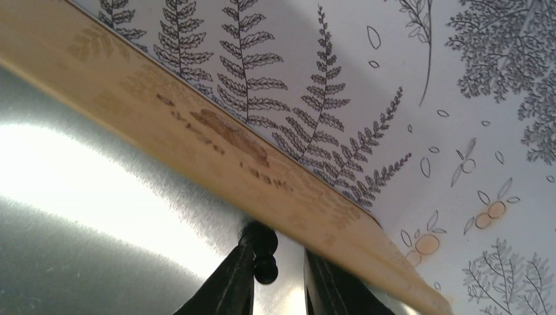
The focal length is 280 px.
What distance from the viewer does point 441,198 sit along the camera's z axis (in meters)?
0.127

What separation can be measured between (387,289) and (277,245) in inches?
2.39

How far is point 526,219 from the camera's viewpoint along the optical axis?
5.45 inches

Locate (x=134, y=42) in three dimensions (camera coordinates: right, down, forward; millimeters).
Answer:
(-47, -38, 90)

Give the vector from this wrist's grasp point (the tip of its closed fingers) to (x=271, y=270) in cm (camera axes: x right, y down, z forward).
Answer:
(-0.5, 0.5, 0.4)

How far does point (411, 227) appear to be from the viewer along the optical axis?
130mm

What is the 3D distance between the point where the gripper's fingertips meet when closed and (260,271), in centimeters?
1.0

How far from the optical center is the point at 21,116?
0.089m

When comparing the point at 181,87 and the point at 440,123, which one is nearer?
the point at 181,87

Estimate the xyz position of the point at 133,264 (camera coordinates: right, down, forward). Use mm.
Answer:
(-58, 42, 112)

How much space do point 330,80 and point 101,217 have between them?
0.324ft

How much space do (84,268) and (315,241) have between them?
0.102 meters

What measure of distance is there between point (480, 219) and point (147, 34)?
0.533ft

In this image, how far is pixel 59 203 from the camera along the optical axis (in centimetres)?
10.0

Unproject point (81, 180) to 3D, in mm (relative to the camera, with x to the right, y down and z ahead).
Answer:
(-70, 7, 98)

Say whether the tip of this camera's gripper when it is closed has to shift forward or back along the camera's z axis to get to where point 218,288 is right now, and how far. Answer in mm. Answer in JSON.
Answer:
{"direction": "back", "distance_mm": 31}

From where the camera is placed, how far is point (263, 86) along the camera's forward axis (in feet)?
0.330

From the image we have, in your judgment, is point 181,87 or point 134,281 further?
point 134,281

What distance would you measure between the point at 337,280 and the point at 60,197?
9.9 cm

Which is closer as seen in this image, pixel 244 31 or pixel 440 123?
pixel 244 31

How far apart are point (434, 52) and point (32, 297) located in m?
0.182

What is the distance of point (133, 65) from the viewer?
0.079 metres

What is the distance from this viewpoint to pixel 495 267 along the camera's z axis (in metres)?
0.146

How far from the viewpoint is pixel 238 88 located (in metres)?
0.100

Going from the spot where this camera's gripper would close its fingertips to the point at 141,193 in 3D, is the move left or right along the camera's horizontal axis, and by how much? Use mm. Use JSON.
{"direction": "left", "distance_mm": 53}
